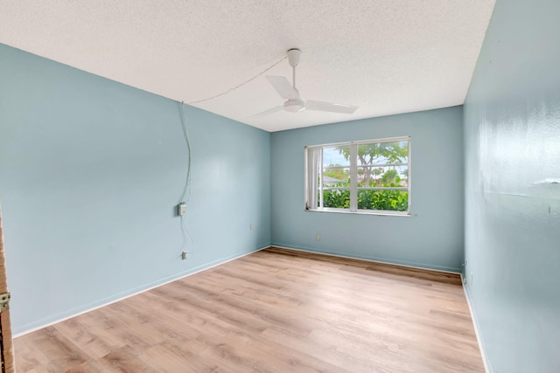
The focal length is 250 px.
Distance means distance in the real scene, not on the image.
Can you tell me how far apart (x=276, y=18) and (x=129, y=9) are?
0.99m

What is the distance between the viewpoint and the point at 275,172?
17.3ft

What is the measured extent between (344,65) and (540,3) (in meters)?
1.65

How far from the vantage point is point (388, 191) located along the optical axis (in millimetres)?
4207

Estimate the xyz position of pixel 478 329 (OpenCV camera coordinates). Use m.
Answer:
(1.68, 1.22, 2.09)

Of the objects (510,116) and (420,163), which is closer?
(510,116)

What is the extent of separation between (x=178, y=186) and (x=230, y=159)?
3.77 ft

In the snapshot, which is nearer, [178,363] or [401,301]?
[178,363]

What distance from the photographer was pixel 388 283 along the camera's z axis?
10.5ft

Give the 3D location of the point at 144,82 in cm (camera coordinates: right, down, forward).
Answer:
(-155, -119, 282)

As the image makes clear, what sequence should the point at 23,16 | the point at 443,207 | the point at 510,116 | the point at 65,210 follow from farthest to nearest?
the point at 443,207 → the point at 65,210 → the point at 23,16 → the point at 510,116

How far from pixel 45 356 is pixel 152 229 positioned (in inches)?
58.3

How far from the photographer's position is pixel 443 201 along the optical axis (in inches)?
145

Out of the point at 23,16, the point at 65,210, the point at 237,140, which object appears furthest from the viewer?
the point at 237,140

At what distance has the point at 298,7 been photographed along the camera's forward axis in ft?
5.37

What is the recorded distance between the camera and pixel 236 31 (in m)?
1.89

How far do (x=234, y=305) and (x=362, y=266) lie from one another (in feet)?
7.11

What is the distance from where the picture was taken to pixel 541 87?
876 millimetres

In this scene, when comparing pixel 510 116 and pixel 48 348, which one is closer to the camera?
pixel 510 116

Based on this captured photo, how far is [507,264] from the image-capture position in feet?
4.18

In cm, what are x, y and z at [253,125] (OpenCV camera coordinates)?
(-52, -119, 476)

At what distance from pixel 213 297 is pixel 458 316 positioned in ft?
8.34

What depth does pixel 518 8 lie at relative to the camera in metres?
1.12
